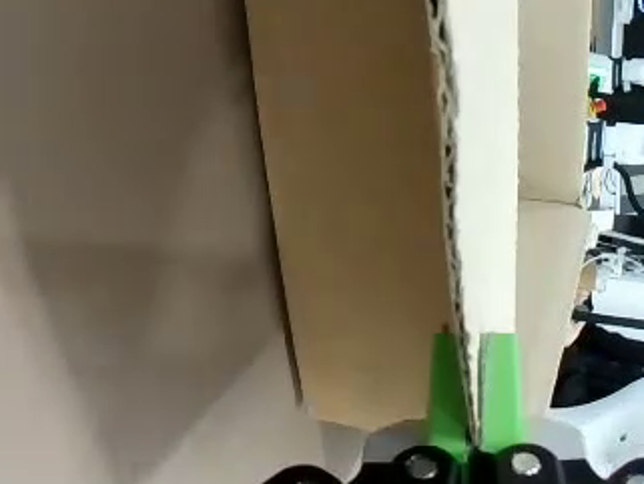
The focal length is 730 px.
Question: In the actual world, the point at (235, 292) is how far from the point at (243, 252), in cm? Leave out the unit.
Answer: 1.5

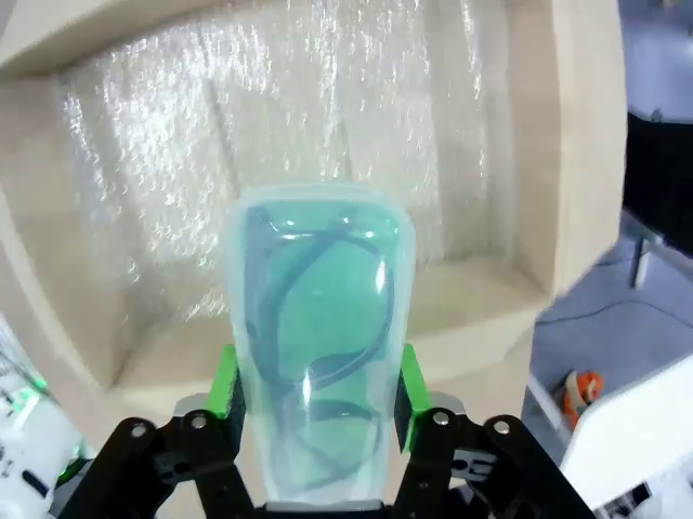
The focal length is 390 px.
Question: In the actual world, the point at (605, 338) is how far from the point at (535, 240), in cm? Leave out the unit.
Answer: 182.5

